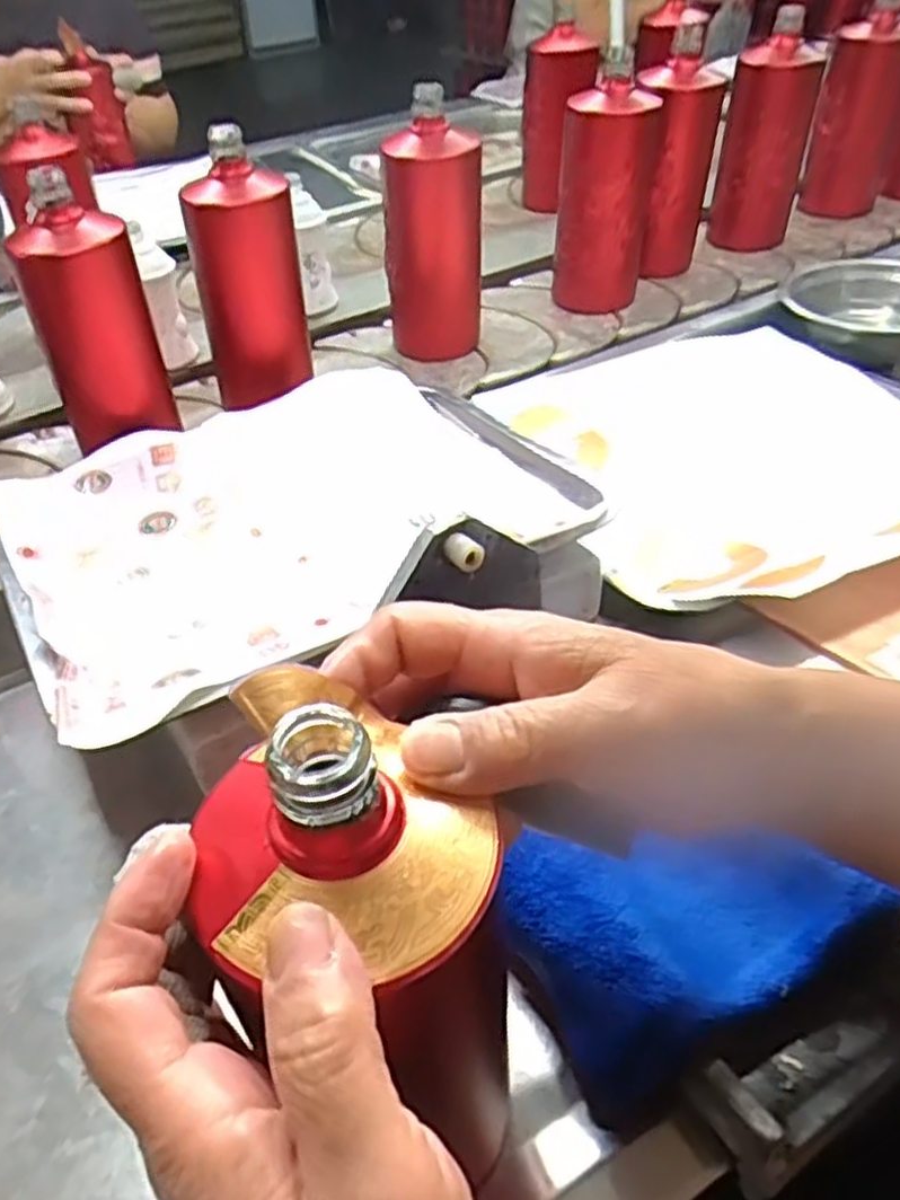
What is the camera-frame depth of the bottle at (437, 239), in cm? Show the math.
Edges: (430, 81), (430, 362)
True span parallel to the image plane ≈ 24.6 cm
Apparent span = 362 − 81 = 281 px
Focal length ≈ 850 px
Depth = focal length × true span ÷ apparent span = 850 × 24.6 ÷ 281 = 74.4 cm
